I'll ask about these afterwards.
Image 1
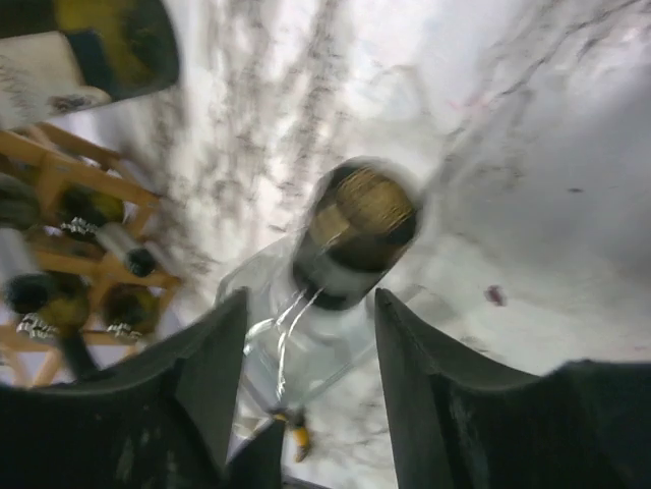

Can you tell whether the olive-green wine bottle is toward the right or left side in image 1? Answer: left
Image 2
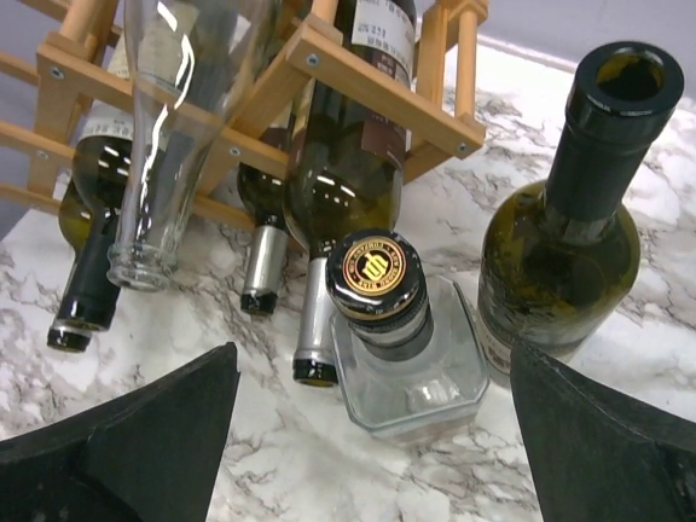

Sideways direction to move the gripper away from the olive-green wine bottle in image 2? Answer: left
